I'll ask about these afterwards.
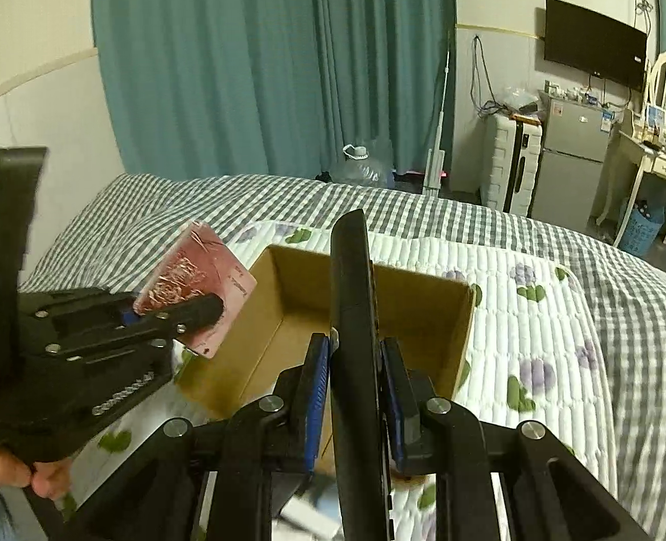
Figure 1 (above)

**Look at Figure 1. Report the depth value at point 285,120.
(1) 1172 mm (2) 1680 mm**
(2) 1680 mm

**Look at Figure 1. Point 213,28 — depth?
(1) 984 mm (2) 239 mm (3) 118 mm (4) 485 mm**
(1) 984 mm

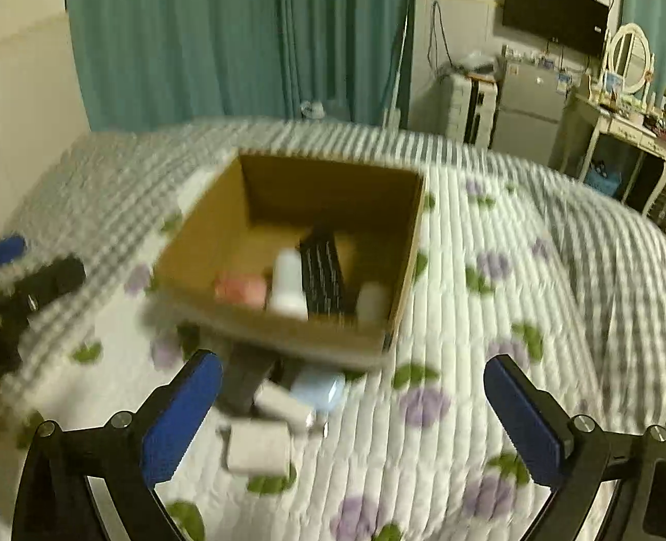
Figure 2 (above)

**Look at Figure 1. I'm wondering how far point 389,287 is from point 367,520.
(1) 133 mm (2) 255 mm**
(2) 255 mm

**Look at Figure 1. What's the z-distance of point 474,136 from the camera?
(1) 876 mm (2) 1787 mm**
(2) 1787 mm

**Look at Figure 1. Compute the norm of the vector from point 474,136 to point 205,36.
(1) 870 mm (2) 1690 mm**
(2) 1690 mm

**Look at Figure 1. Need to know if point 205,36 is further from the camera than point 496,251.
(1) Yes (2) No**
(1) Yes

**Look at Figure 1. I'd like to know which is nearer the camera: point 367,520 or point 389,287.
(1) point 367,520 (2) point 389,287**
(1) point 367,520

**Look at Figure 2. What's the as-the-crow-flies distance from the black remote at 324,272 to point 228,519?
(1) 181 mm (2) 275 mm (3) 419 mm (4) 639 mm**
(2) 275 mm

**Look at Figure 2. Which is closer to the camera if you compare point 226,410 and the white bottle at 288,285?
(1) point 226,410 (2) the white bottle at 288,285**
(1) point 226,410

